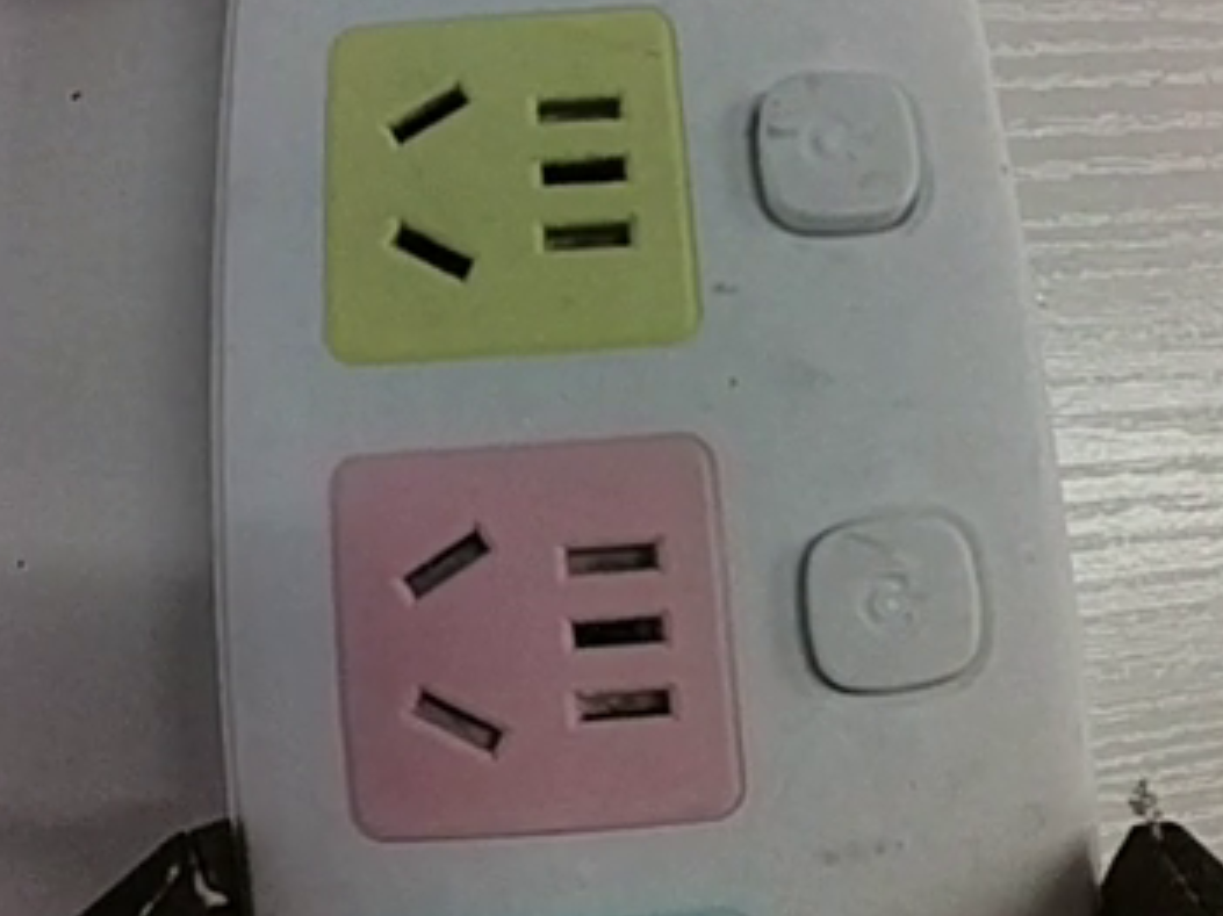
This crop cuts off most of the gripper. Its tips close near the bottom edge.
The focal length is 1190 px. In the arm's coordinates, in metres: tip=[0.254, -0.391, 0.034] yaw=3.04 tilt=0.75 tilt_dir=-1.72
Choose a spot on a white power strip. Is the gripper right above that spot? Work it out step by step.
White power strip: at (660, 774)
Spot straight below the gripper: (674, 914)
Error right in the image ~ 0.000 m
Error up in the image ~ 0.013 m
Image right, in the arm's axes = (cos(yaw), sin(yaw)) = (cos(3.04), sin(3.04)) = (-0.995, 0.101)
Image up, in the arm's axes = (-sin(yaw), cos(yaw)) = (-0.101, -0.995)
Move = error right * image right + error up * image up = 0.000 * (-0.995, 0.101) + 0.013 * (-0.101, -0.995) = (-0.001, -0.013) m
Goal = tip + move = (0.254, -0.391) + (-0.001, -0.013) = (0.253, -0.404) m
Length of the move = sqrt((-0.001)**2 + (-0.013)**2) = 0.013 m
Lined up (within 0.02 m)? 0.013 < 0.02, so yes
